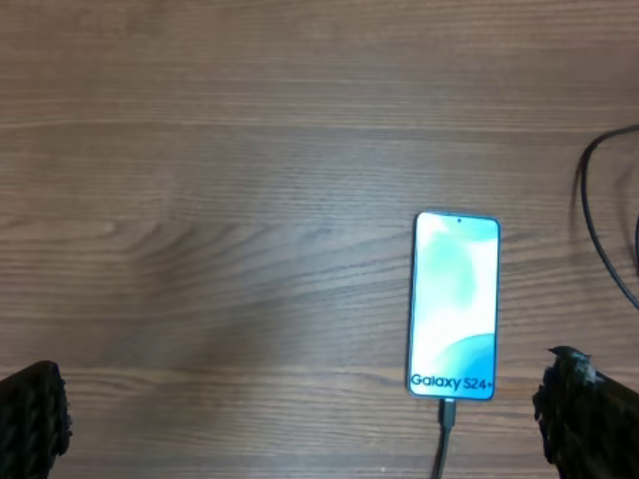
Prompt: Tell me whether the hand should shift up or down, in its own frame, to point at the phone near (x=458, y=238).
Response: Down

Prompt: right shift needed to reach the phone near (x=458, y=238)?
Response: Yes

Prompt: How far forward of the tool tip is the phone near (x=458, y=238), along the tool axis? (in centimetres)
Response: 29.0 cm

